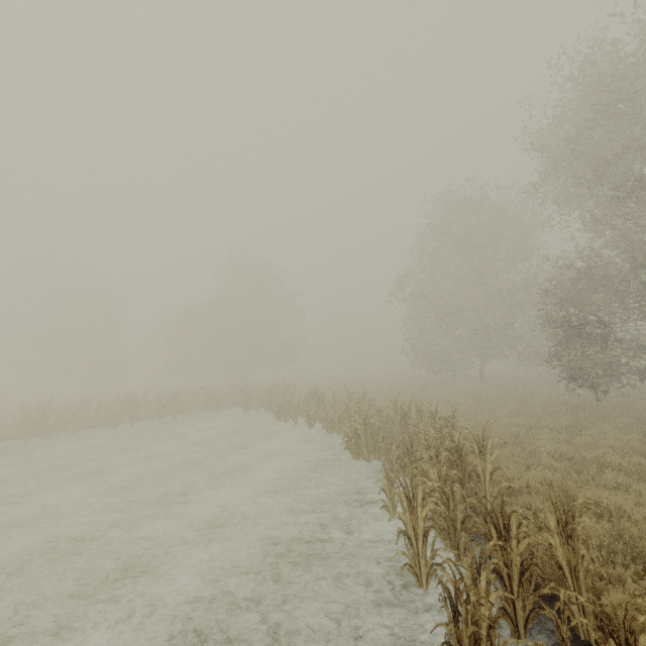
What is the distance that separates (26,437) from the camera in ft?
55.4

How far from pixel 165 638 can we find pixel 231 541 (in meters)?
2.58

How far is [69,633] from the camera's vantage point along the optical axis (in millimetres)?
5180

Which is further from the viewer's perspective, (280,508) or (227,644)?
(280,508)

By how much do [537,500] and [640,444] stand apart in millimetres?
6153

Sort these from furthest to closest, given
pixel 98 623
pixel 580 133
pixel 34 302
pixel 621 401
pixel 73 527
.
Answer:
pixel 34 302, pixel 621 401, pixel 580 133, pixel 73 527, pixel 98 623

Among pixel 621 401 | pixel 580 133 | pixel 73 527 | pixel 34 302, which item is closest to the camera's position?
pixel 73 527

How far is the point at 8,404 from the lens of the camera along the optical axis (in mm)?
29656

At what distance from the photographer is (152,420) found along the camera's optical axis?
70.6ft

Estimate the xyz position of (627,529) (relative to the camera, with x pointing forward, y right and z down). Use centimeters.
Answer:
(544, 512, 347)

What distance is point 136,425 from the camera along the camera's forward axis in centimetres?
2020

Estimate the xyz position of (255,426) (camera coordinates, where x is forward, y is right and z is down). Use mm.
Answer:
(19016, -3952, 6091)

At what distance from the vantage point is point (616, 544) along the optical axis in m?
5.36

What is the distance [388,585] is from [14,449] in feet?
63.1

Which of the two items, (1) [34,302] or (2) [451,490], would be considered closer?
(2) [451,490]

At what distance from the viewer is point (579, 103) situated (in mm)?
15930

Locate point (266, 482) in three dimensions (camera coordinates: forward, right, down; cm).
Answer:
(1077, -187, 534)

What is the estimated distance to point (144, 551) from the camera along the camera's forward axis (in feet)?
24.2

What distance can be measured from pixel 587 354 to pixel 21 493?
72.0 ft

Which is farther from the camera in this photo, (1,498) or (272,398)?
(272,398)
